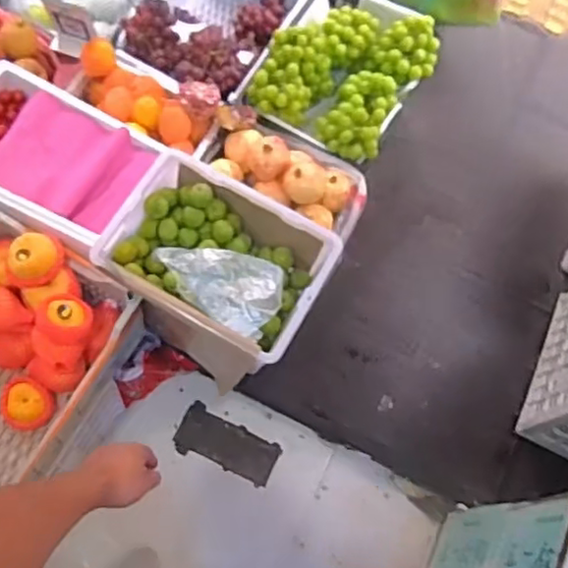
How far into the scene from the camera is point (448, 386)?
1612 millimetres

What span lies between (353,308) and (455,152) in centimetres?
57.2

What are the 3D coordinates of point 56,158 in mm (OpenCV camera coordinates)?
(-478, -255, 1272)

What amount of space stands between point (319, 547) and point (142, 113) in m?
1.122

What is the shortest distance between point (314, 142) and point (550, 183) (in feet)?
2.744

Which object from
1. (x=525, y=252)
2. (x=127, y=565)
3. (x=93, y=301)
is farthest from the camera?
(x=525, y=252)

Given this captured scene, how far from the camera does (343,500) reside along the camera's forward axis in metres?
1.555

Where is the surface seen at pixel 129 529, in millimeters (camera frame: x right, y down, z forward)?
(-384, 604, 1447)

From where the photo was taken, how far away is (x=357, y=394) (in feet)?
5.270

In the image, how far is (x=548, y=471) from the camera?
1512 millimetres

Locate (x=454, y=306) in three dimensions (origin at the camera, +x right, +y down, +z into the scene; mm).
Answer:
(422, 68, 1698)

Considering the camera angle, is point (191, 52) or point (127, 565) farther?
point (191, 52)

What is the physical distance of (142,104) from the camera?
1.452 metres

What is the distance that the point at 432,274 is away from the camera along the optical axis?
1.726 meters

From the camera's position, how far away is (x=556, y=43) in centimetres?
215.1

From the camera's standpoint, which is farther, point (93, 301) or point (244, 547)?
point (244, 547)

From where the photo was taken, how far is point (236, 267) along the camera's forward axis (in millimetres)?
1208

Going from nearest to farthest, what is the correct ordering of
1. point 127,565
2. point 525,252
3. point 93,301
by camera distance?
1. point 93,301
2. point 127,565
3. point 525,252

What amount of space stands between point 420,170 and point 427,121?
166 mm

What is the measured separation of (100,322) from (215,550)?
67.6 centimetres

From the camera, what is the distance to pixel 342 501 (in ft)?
5.100

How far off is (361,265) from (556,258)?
53.8cm
